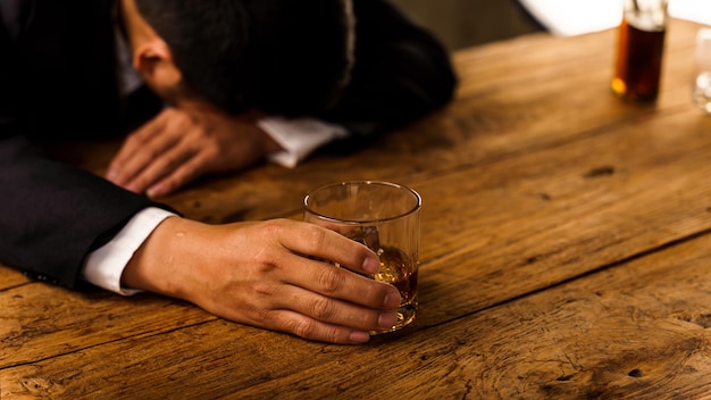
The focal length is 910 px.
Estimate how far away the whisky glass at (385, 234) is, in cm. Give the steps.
Opposite edges: (371, 180), (372, 334)
Physical span: about 15.5 cm
Span in the image = sqrt((372 - 371)^2 + (334 - 180)^2) = 154 px
Depth = focal length * physical span / span in the image = 910 * 15.5 / 154 = 91.6 cm
